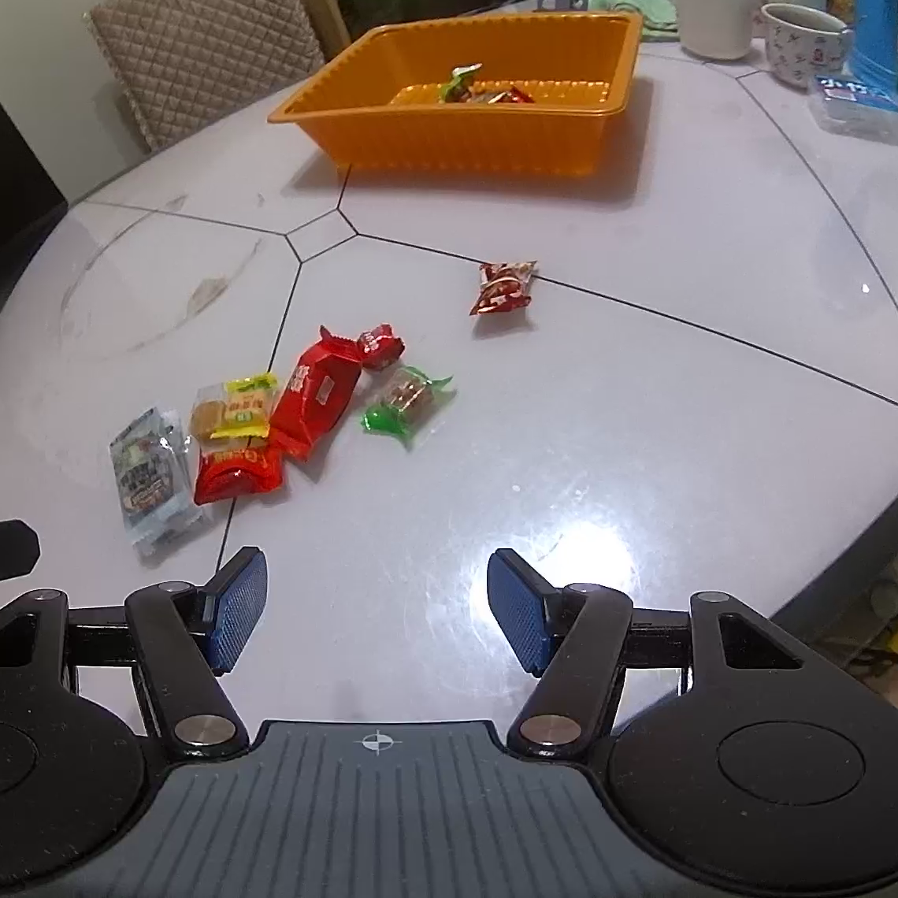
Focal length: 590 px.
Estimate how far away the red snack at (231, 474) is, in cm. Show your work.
True span ≈ 4.5 cm
Endpoints: (196, 479), (282, 468)
Span in the image = √((282 − 196)² + (479 − 468)²) = 87 px
Distance from the camera = focal length × true span / span in the image = 590 × 4.5 / 87 = 30.5 cm
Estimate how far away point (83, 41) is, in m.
1.100
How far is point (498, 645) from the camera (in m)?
0.223
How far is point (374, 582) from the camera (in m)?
0.256
